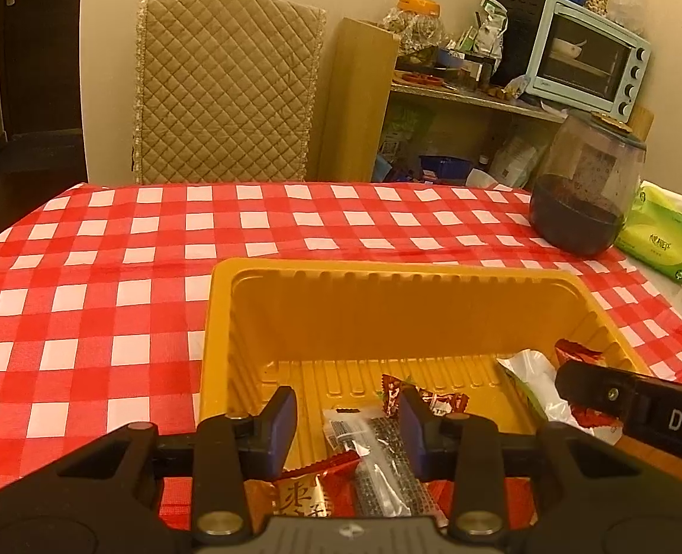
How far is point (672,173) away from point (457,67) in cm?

72.9 cm

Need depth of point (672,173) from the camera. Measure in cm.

101.5 cm

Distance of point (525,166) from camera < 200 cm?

yes

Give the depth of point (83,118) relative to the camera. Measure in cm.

105.6 cm

